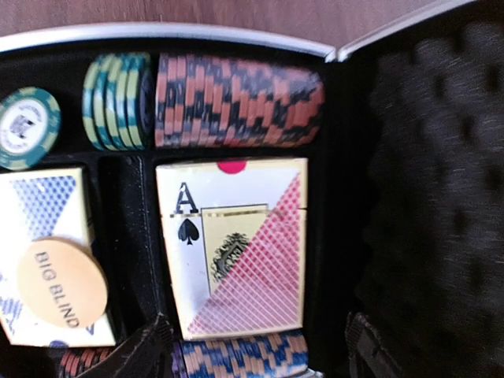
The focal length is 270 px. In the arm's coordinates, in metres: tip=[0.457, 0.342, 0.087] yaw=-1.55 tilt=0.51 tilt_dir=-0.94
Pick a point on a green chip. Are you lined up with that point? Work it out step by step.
Green chip: at (88, 120)
Spot straight below the gripper: (228, 290)
Offset right in the image ≈ -0.054 m
Offset up in the image ≈ 0.079 m
Image right, in the arm's axes = (cos(yaw), sin(yaw)) = (cos(-1.55), sin(-1.55)) = (0.021, -1.000)
Image up, in the arm's axes = (-sin(yaw), cos(yaw)) = (1.000, 0.021)
Move = offset right × image right + offset up × image up = -0.054 × (0.021, -1.000) + 0.079 × (1.000, 0.021) = (0.078, 0.056) m
Goal = tip + move = (0.457, 0.342) + (0.078, 0.056) = (0.535, 0.398) m
Distance to move = √(0.078² + 0.056²) = 0.096 m
Lined up (within 0.02 m)? 0.096 ≥ 0.02, so no
